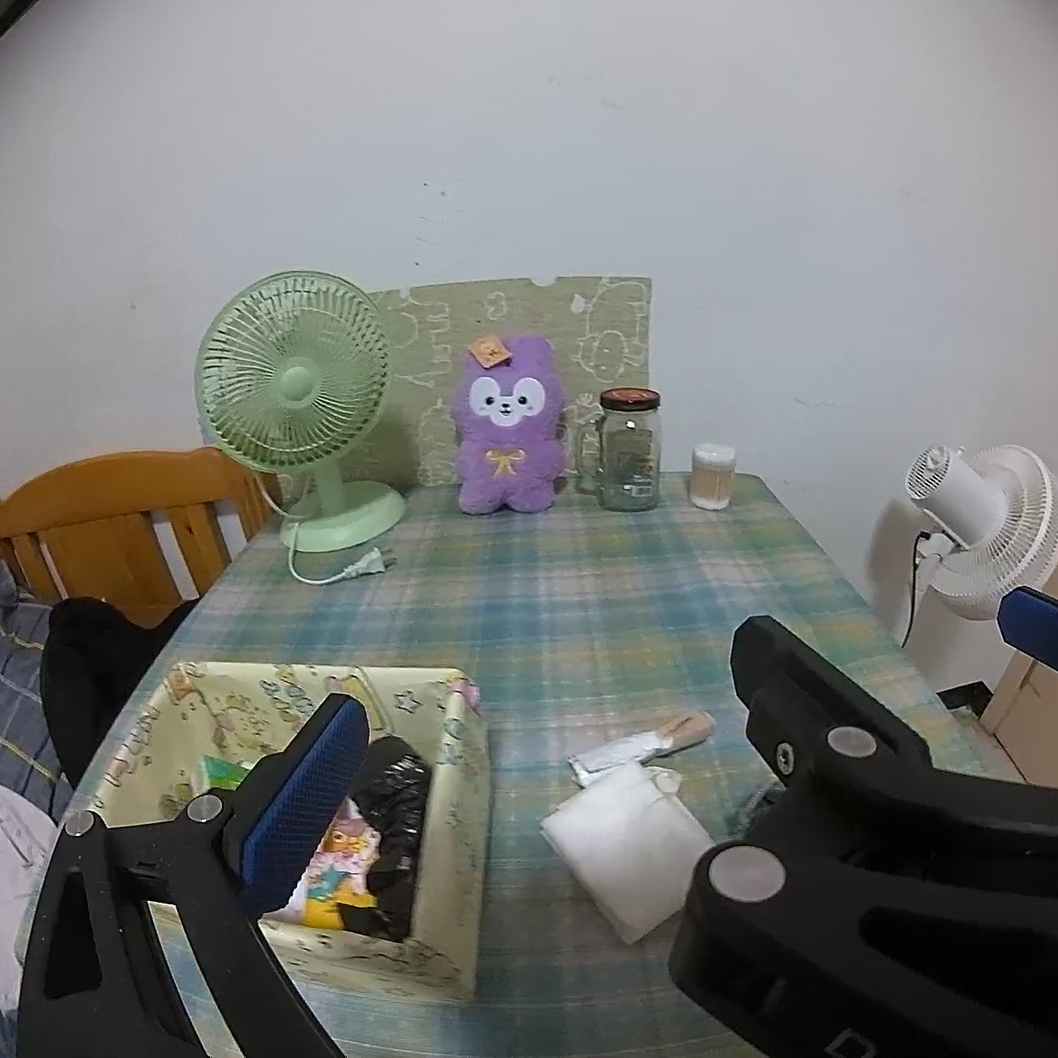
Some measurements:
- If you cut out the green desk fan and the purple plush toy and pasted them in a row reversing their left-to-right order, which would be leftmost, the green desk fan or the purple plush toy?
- the purple plush toy
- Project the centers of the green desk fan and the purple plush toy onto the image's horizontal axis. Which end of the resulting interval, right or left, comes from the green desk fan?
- left
